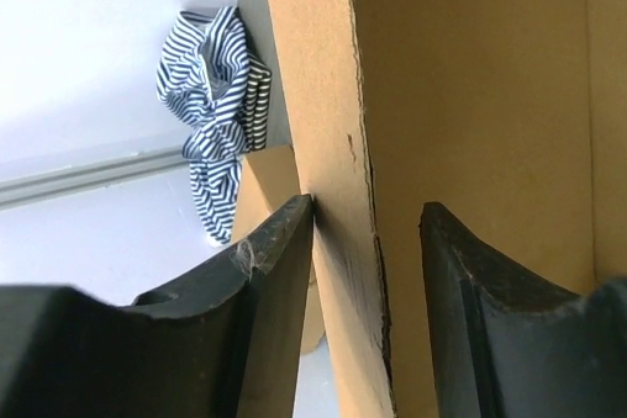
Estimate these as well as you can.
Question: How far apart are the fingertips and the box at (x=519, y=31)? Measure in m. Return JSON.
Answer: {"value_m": 0.115}

